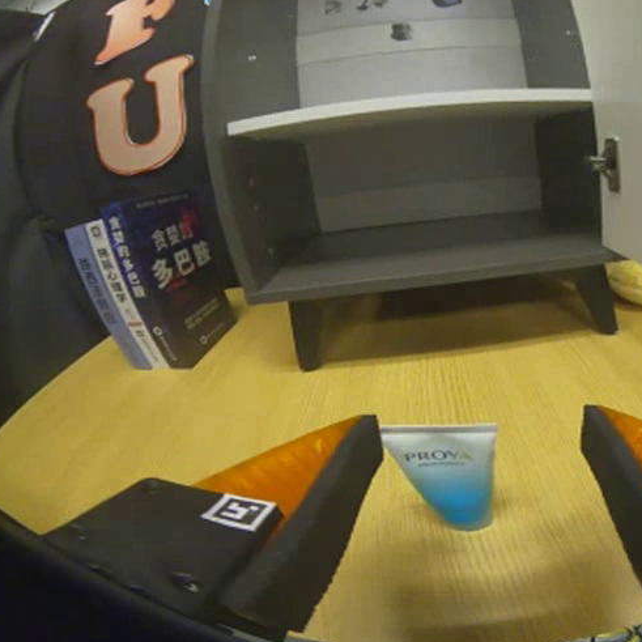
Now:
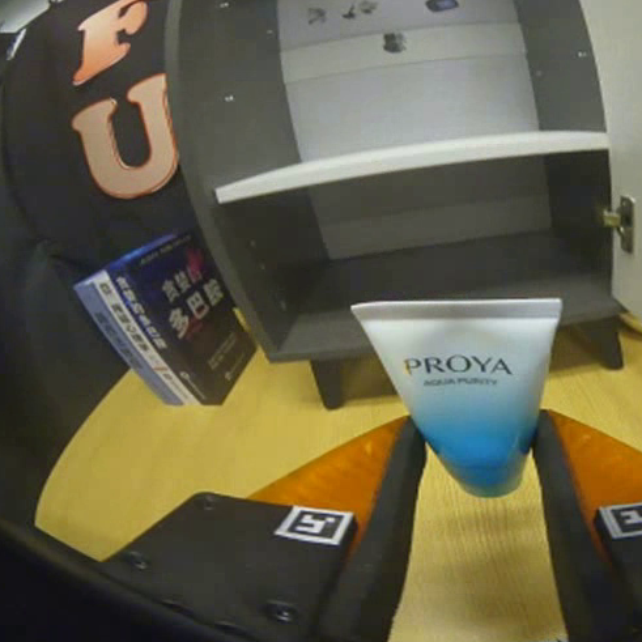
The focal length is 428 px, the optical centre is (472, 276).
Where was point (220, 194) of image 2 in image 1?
[231, 128]
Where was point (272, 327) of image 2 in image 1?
[258, 270]
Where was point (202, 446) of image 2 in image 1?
[162, 404]
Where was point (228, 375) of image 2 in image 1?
[203, 340]
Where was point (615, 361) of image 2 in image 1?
[609, 327]
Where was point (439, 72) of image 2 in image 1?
[441, 59]
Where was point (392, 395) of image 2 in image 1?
[373, 363]
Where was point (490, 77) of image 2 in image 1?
[488, 65]
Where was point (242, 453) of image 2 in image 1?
[202, 411]
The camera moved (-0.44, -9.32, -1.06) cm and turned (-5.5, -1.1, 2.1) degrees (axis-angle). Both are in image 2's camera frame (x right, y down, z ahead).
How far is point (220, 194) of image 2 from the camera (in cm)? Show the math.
Match in image 1: (231, 128)
Lens distortion: too large to triangulate
Depth ≈ 31.6 cm
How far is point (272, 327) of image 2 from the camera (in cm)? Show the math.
Match in image 1: (258, 270)
Lens distortion: too large to triangulate
Depth ≈ 37.5 cm
